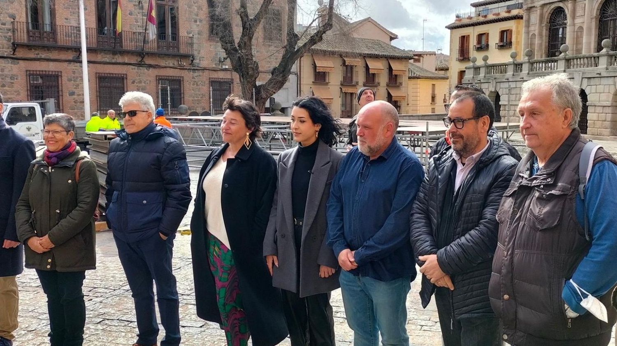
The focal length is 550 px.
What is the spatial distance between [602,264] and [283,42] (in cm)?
2918

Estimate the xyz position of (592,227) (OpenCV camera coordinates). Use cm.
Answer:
(116, 22, 225)

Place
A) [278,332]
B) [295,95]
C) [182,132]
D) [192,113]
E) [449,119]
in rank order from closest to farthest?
[449,119], [278,332], [182,132], [192,113], [295,95]

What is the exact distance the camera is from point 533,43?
3466 centimetres

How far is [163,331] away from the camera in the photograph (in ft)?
14.4

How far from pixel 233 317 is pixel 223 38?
616 inches

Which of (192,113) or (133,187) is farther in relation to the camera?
(192,113)

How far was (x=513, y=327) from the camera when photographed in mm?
2500

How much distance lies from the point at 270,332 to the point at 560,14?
1373 inches

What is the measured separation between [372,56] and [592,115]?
16.8 m

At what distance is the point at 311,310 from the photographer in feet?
11.7

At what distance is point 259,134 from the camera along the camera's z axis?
12.8 ft

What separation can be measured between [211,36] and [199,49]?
1.05 metres

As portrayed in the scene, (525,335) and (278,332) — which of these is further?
(278,332)

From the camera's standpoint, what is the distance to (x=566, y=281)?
2307mm

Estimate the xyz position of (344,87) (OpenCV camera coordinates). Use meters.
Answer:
(2.53, -5.94, 38.47)

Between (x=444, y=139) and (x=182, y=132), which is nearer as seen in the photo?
(x=444, y=139)

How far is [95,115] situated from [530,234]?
1544cm

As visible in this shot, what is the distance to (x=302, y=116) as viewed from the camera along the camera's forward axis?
11.6 feet

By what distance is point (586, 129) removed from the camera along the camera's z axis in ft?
90.2

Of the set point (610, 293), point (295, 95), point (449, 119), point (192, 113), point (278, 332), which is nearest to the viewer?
point (610, 293)

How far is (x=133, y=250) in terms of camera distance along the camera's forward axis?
395cm

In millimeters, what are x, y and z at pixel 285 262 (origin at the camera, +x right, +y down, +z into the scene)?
(-147, 571, 3510)
